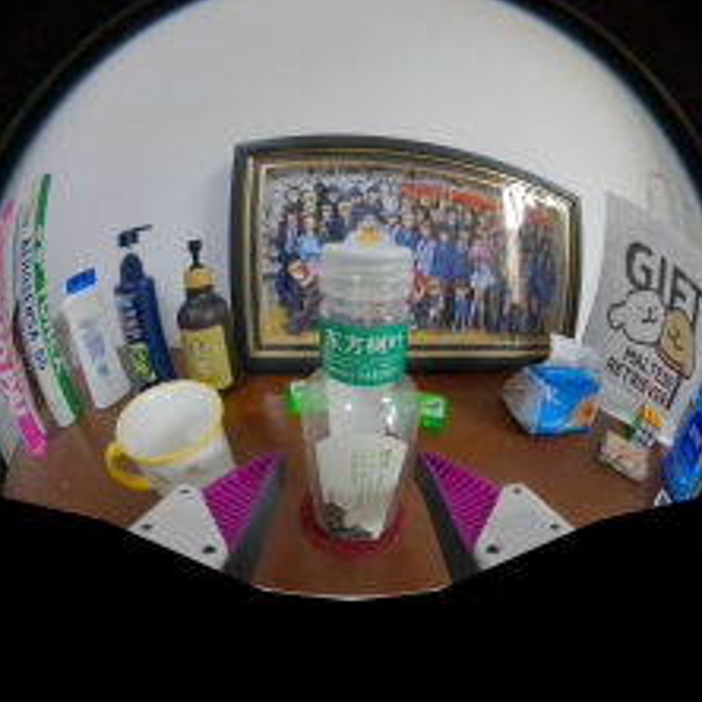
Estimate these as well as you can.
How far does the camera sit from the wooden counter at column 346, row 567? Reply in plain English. The depth of the wooden counter at column 346, row 567 is 15.8 cm.
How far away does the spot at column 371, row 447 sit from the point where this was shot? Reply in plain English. Along the camera's viewing axis, the spot at column 371, row 447 is 12.1 cm out.
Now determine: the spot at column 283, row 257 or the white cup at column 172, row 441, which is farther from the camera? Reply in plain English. Between the spot at column 283, row 257 and the white cup at column 172, row 441, the greater distance from the camera belongs to the spot at column 283, row 257.
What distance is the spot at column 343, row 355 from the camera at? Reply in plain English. The estimated depth of the spot at column 343, row 355 from the camera is 11.5 cm.
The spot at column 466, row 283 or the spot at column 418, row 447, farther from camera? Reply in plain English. In this photo, of the spot at column 466, row 283 and the spot at column 418, row 447, the more distant one is the spot at column 466, row 283.
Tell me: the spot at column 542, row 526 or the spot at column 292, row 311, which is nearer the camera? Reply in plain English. Comparing the spot at column 542, row 526 and the spot at column 292, row 311, the smaller distance from the camera belongs to the spot at column 542, row 526.
